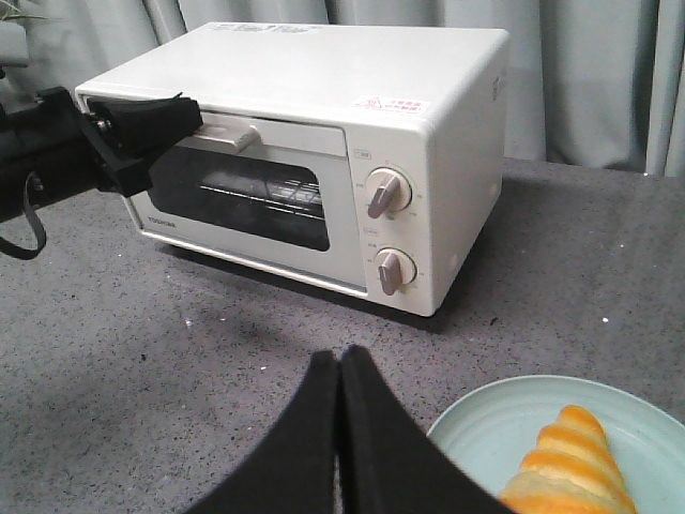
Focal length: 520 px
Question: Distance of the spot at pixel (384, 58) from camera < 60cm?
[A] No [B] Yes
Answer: [B]

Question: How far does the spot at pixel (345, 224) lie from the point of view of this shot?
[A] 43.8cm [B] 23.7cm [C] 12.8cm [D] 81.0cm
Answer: [A]

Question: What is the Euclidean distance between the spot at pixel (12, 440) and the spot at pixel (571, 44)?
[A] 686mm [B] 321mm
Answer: [A]

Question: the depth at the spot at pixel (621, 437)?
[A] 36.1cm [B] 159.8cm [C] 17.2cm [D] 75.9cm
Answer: [A]

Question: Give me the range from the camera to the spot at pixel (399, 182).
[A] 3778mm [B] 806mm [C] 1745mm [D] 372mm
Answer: [D]

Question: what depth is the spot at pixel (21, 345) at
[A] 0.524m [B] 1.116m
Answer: [A]

